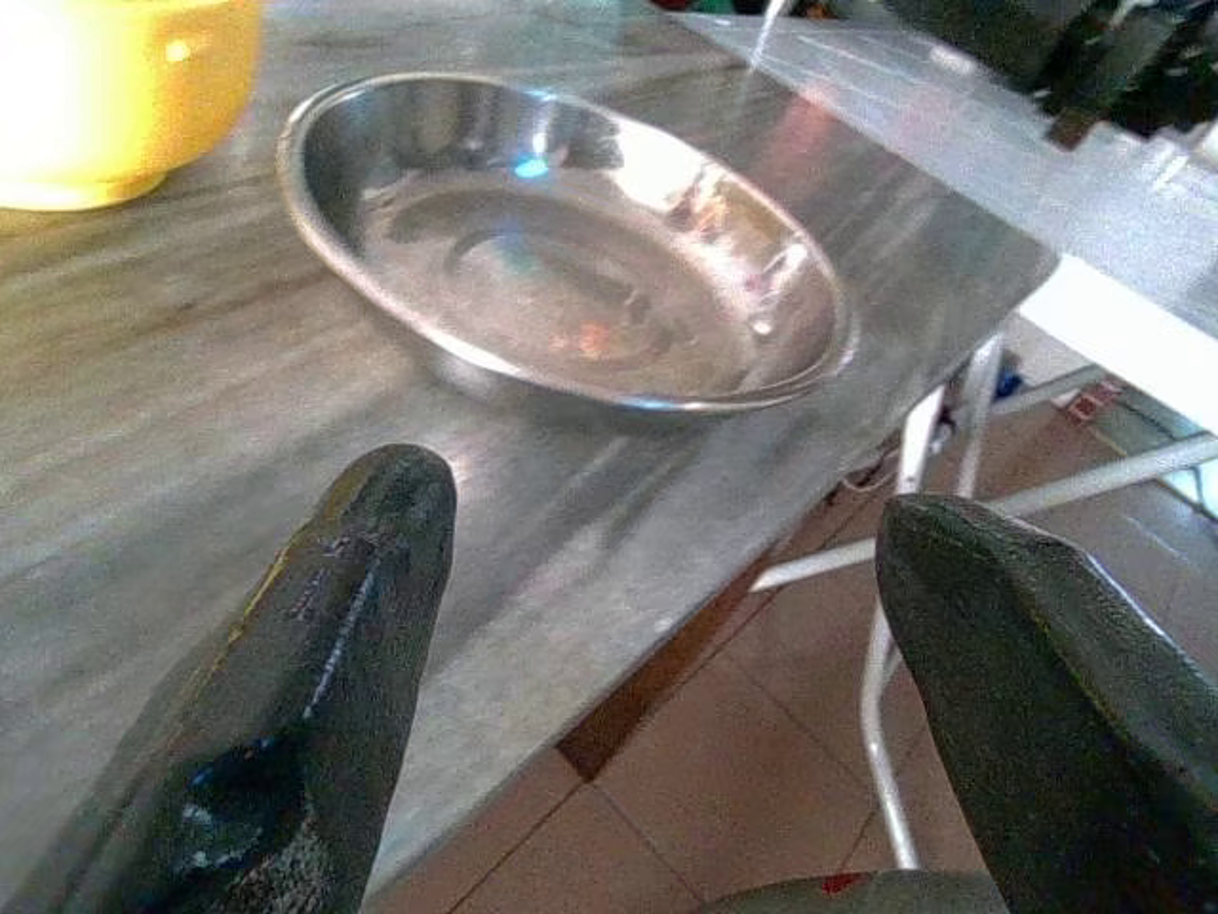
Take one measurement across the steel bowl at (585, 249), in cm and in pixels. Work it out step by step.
Real size ≈ 16.0 cm
Opposite edges: (283, 178), (846, 311)
Size in pixels = √((846 - 283)² + (311 - 178)²) = 578 px
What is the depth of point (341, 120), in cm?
21.1
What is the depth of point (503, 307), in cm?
21.2
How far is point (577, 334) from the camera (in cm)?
21.5
